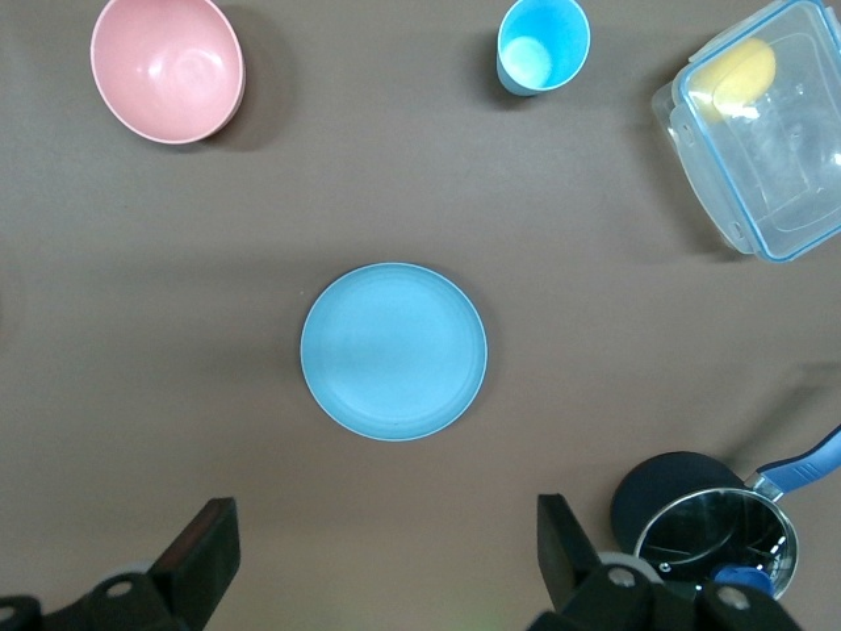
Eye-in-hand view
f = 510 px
How far in front of the end effector tip, along its axis, is the light blue plate @ 393,351?
=> 394 millimetres
